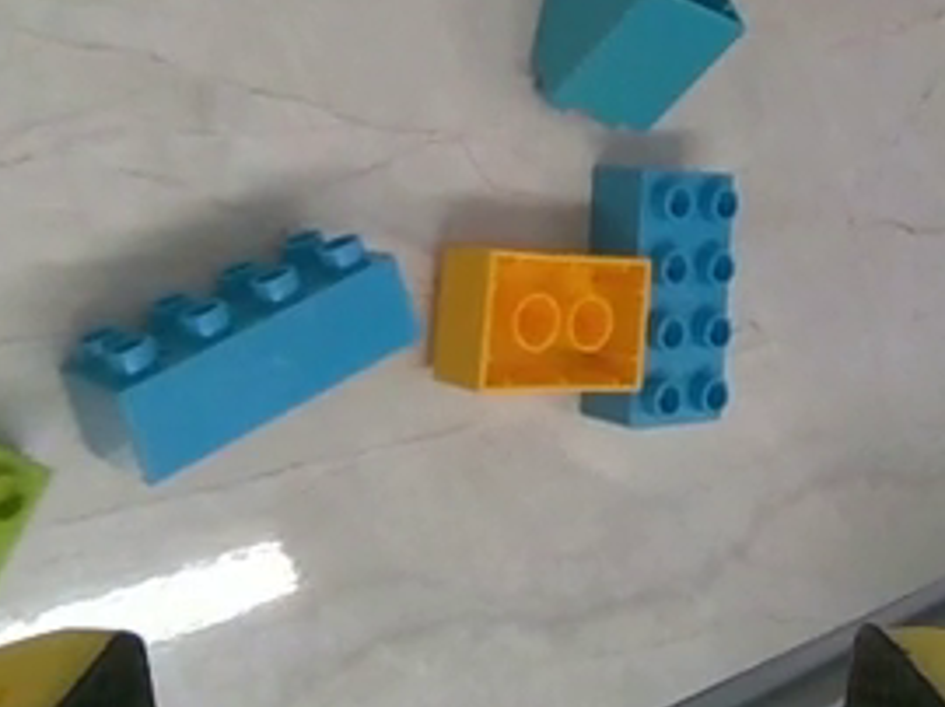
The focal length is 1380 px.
Prompt: With the blue brick near x=239, y=355 as the goal, is the required motion of the orange brick near x=544, y=323 to the left or to the right in the image?
Response: left

Prompt: Is the blue brick near x=239, y=355 narrow enough for the jaws at an opening of 0.5 in? (Y/N)
Response: N

